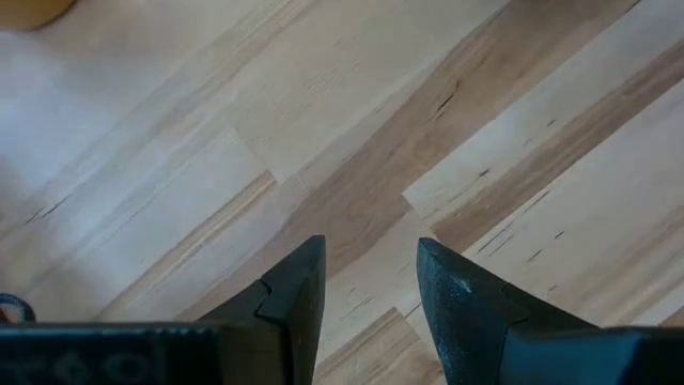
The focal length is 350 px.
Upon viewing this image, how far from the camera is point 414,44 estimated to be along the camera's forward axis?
187 millimetres

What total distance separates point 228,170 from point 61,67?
119 mm

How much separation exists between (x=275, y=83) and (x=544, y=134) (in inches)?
5.80

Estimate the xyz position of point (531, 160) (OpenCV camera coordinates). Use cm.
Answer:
(9.8, -1.8, 18.1)

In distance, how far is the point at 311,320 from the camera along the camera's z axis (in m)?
0.083

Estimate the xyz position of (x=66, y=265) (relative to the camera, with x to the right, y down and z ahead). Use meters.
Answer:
(-0.160, 0.040, 0.197)

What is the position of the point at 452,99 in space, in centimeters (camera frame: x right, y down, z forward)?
(5.8, -5.1, 18.5)

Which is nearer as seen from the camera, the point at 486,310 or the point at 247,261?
the point at 486,310

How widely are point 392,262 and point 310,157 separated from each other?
7.2 centimetres

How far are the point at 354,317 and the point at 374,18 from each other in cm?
16.3

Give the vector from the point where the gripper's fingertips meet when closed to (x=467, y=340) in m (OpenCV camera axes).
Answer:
(0.016, 0.012, -0.037)

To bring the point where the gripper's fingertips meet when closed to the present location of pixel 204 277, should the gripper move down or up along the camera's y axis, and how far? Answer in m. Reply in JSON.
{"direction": "down", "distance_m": 0.026}

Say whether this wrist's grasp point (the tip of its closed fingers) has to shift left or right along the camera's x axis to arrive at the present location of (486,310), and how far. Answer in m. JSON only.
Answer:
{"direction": "right", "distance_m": 0.017}

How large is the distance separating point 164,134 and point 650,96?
26.3 centimetres

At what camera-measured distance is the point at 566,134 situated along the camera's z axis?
0.592ft

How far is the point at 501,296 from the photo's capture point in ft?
0.226

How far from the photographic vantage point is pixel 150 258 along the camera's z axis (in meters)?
0.194

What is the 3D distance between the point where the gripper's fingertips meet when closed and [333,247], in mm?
79

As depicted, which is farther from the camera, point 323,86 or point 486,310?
point 323,86

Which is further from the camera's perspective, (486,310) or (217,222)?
(217,222)

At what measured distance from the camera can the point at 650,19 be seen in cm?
17.9

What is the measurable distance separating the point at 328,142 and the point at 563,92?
0.127 meters

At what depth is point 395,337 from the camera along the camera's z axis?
0.183 m

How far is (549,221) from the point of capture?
18.0 cm

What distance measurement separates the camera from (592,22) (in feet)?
0.595
